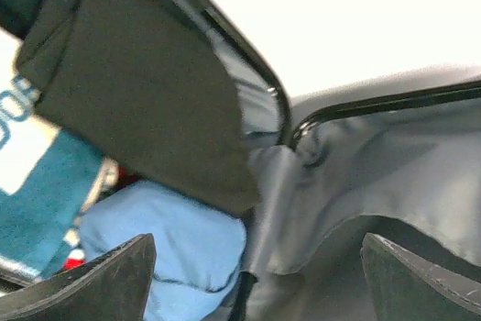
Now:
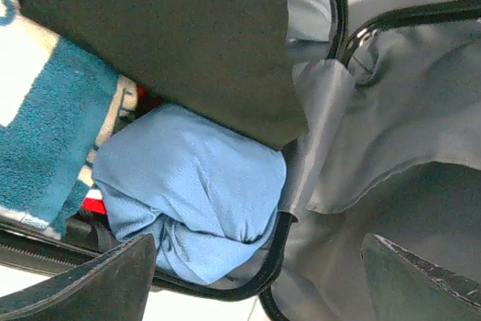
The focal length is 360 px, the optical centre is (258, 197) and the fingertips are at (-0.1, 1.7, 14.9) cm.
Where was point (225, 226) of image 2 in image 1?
[189, 275]
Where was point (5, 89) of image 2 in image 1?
[13, 167]
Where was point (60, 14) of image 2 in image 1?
[66, 113]
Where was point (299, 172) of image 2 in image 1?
[257, 237]
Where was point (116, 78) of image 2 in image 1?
[101, 160]
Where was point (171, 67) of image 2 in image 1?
[146, 151]
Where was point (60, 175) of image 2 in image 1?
[50, 235]
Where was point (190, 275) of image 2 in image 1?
out of view
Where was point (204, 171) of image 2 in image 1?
[171, 230]
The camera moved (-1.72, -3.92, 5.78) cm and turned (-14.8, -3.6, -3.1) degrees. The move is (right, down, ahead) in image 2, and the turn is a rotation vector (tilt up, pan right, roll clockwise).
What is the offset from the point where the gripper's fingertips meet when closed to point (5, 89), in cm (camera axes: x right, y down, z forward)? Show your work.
In image 1: (13, 167)
Lens distortion: small
Without the rotation = (13, 167) rotated by (14.8, 3.6, 3.1) degrees = (36, 59)
Shift in x = 36 − 5 = 31 px
Pixels from centre = 36 − 258 = -222 px
Depth = (focal length × move right − pixels from centre × move ahead) ÷ shift = (360 × (-1.72) − (-222) × 5.78) ÷ 31 = (-619.2 − (-1283.16)) ÷ 31 = 663.96 ÷ 31 = 21.4 cm
Right of the camera = (x − centre x) × depth ÷ focal length = (5 − 258) × 21.4 ÷ 360 = -15.0 cm
Down from the camera = (y − centre y) × depth ÷ focal length = (89 − 197) × 21.4 ÷ 360 = -6.4 cm
Offset = (right, down, depth) − fingertips = (-15.0, -6.4, 21.4) − (-0.1, 1.7, 14.9) = (-14.9, -8.1, 6.5) cm
Between the fingers? no
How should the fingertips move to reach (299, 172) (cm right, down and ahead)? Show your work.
In image 1: (257, 237)
Lens distortion: small
Without the rotation = (257, 237) rotated by (14.8, 3.6, 3.1) degrees = (280, 144)
Shift in y = 144 − 172 = -28 px
Pixels from centre = 144 − 197 = -53 px
Depth = (focal length × move down − pixels from centre × move ahead) ÷ shift = (360 × (-3.92) − (-53) × 5.78) ÷ (-28) = (-1411.2 − (-306.34)) ÷ (-28) = -1104.86 ÷ (-28) = 39.5 cm
Right of the camera = (x − centre x) × depth ÷ focal length = (299 − 258) × 39.5 ÷ 360 = 4.5 cm
Down from the camera = (y − centre y) × depth ÷ focal length = (172 − 197) × 39.5 ÷ 360 = -2.7 cm
Offset = (right, down, depth) − fingertips = (4.5, -2.7, 39.5) − (-0.1, 1.7, 14.9) = (4.6, -4.4, 24.6) cm
Between the fingers? no
